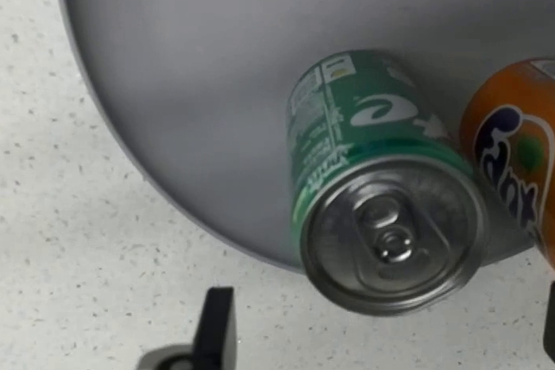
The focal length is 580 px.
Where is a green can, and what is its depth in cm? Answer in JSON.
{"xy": [388, 206], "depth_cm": 16.0}
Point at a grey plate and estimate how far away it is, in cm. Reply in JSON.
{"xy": [201, 35], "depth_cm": 23.0}
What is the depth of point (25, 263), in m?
0.286
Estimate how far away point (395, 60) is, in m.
0.235
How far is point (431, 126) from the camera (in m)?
0.170
